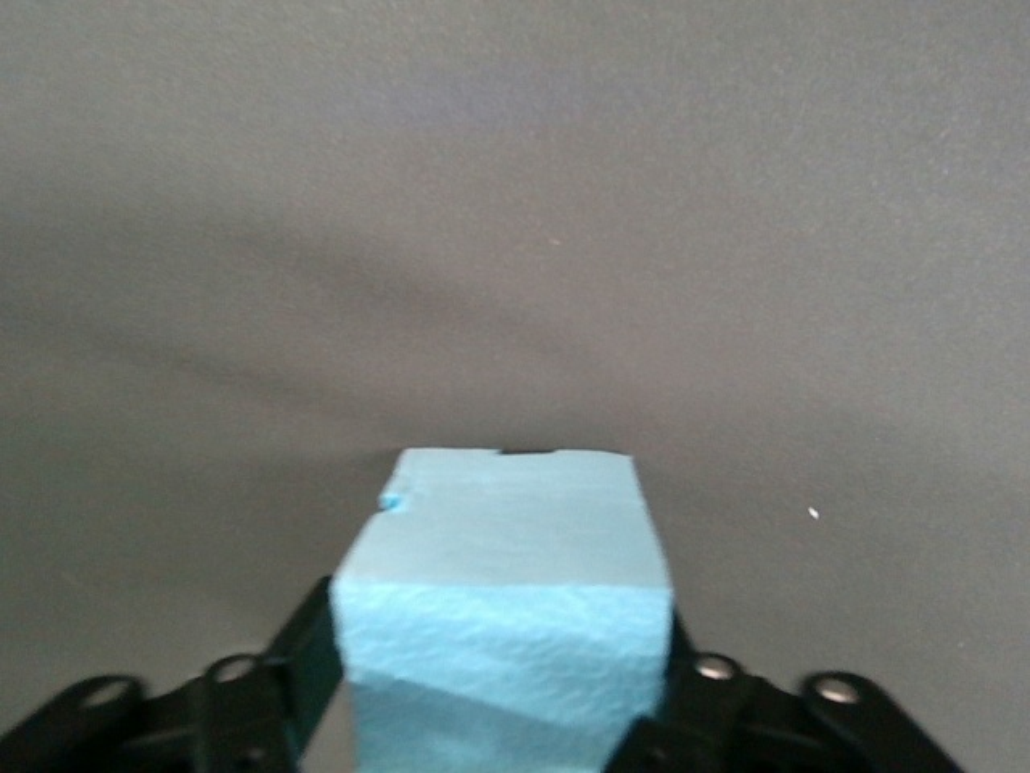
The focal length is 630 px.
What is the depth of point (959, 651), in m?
0.183
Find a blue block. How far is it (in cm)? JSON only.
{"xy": [502, 599], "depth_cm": 10.8}
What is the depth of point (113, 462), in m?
0.167
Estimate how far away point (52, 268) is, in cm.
15.3
